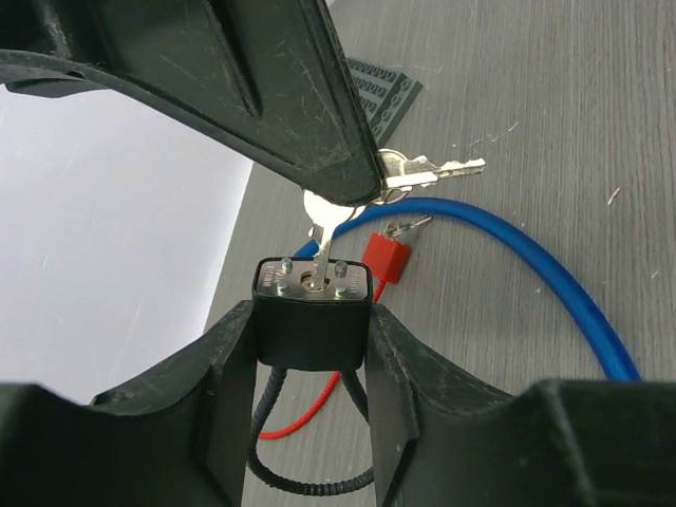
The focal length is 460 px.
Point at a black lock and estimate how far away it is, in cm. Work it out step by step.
Location: (310, 321)
Opposite edges: (252, 312), (368, 317)
Size in pixels = √((368 - 252)² + (317 - 312)²) = 116 px
True size ≈ 3.2 cm
Distance = focal length × true size / size in pixels = 460 × 3.2 / 116 = 12.7 cm
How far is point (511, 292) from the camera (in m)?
0.265
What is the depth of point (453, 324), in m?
0.291
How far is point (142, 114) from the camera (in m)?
0.667
